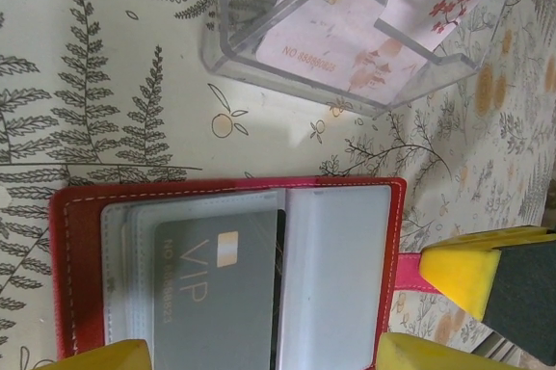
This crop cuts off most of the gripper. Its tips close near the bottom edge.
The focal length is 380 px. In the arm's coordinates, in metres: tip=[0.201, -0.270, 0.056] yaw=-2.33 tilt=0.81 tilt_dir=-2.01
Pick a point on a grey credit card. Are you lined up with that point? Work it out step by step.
Grey credit card: at (213, 270)
Spot straight below the gripper: (194, 316)
Offset right in the picture ~ 0.007 m
Offset up in the picture ~ 0.013 m
Picture right, in the arm's axes = (cos(yaw), sin(yaw)) = (cos(-2.33), sin(-2.33)) = (-0.688, -0.725)
Picture up, in the arm's axes = (-sin(yaw), cos(yaw)) = (0.725, -0.688)
Move = offset right * picture right + offset up * picture up = 0.007 * (-0.688, -0.725) + 0.013 * (0.725, -0.688) = (0.005, -0.014) m
Goal = tip + move = (0.201, -0.270) + (0.005, -0.014) = (0.206, -0.284) m
Length of the move = sqrt(0.005**2 + (-0.014)**2) = 0.015 m
Lined up (within 0.02 m)? 0.015 < 0.02, so yes
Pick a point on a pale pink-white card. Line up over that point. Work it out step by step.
Pale pink-white card: at (329, 43)
Spot straight below the gripper: (194, 316)
Offset right in the picture ~ 0.050 m
Offset up in the picture ~ 0.082 m
Picture right, in the arm's axes = (cos(yaw), sin(yaw)) = (cos(-2.33), sin(-2.33)) = (-0.688, -0.725)
Picture up, in the arm's axes = (-sin(yaw), cos(yaw)) = (0.725, -0.688)
Move = offset right * picture right + offset up * picture up = 0.050 * (-0.688, -0.725) + 0.082 * (0.725, -0.688) = (0.025, -0.093) m
Goal = tip + move = (0.201, -0.270) + (0.025, -0.093) = (0.226, -0.363) m
Length of the move = sqrt(0.025**2 + (-0.093)**2) = 0.096 m
Lined up already (within 0.02 m)? 0.096 >= 0.02, so no
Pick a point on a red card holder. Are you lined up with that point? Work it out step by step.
Red card holder: at (76, 206)
Spot straight below the gripper: (194, 316)
Offset right in the picture ~ -0.028 m
Offset up in the picture ~ 0.038 m
Picture right, in the arm's axes = (cos(yaw), sin(yaw)) = (cos(-2.33), sin(-2.33)) = (-0.688, -0.725)
Picture up, in the arm's axes = (-sin(yaw), cos(yaw)) = (0.725, -0.688)
Move = offset right * picture right + offset up * picture up = -0.028 * (-0.688, -0.725) + 0.038 * (0.725, -0.688) = (0.047, -0.006) m
Goal = tip + move = (0.201, -0.270) + (0.047, -0.006) = (0.248, -0.276) m
Length of the move = sqrt(0.047**2 + (-0.006)**2) = 0.047 m
Lined up (within 0.02 m)? 0.047 >= 0.02, so no
